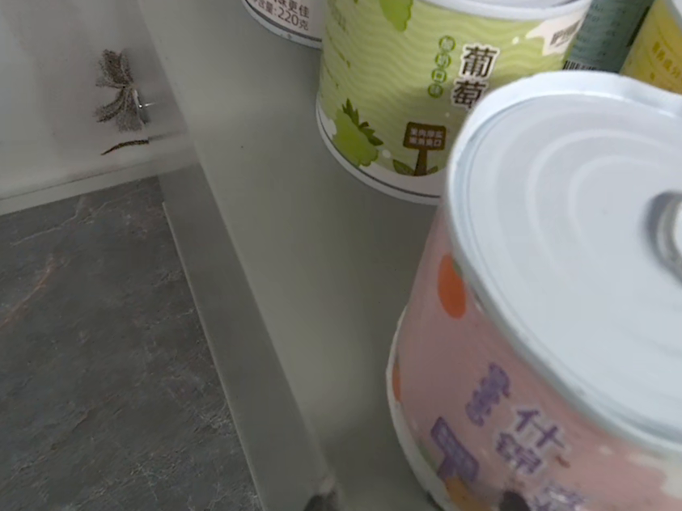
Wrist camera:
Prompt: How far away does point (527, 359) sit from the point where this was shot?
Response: The camera is 7.1 cm from point (527, 359).

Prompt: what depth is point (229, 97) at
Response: The camera is 18.1 cm from point (229, 97).

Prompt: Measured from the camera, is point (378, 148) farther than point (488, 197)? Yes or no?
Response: yes

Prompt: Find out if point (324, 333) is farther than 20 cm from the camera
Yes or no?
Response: no

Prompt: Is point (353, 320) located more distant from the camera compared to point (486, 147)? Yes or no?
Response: yes

